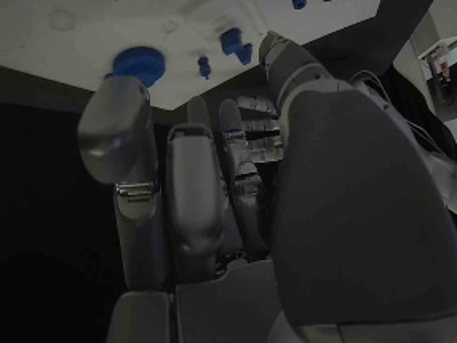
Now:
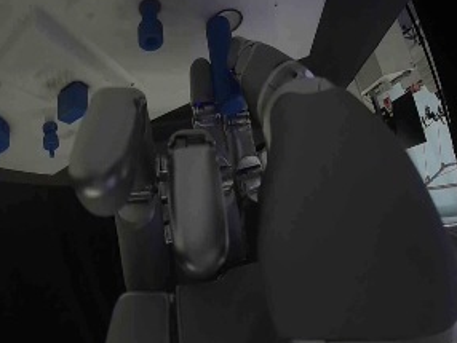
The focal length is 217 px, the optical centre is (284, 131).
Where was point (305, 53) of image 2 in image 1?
[373, 13]
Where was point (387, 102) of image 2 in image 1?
[444, 67]
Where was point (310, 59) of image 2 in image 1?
[375, 19]
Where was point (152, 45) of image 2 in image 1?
[300, 6]
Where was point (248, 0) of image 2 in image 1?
out of view
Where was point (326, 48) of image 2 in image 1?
[388, 11]
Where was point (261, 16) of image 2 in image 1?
out of view
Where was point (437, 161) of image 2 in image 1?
out of view
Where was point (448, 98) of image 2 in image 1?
out of view
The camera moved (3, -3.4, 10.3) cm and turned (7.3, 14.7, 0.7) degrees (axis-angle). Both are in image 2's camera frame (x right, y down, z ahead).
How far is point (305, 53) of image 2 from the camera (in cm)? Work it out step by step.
Match in image 1: (373, 13)
Lens distortion: too large to triangulate
Depth by eye ~ 24.0 cm
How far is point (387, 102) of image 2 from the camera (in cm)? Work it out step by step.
Match in image 1: (444, 67)
Lens distortion: too large to triangulate
Depth by eye ~ 169.9 cm
